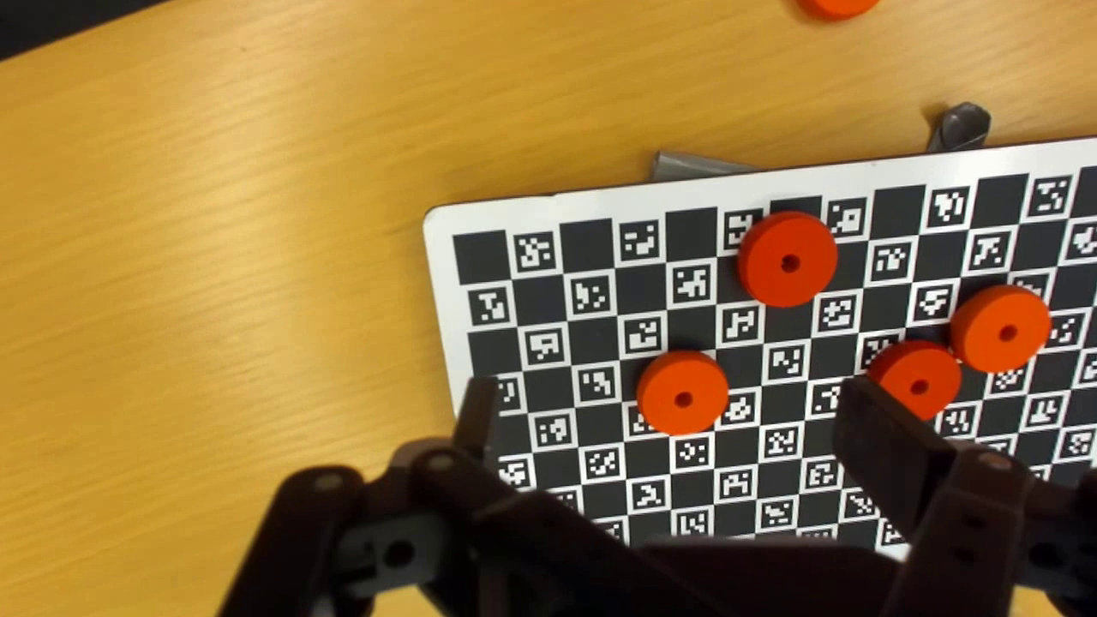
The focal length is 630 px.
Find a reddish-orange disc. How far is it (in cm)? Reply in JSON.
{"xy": [790, 249], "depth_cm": 23.3}
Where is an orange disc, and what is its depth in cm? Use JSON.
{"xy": [683, 382], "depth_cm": 25.2}
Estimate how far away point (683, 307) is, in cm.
25.1
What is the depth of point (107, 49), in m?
0.228
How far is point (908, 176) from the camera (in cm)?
23.6
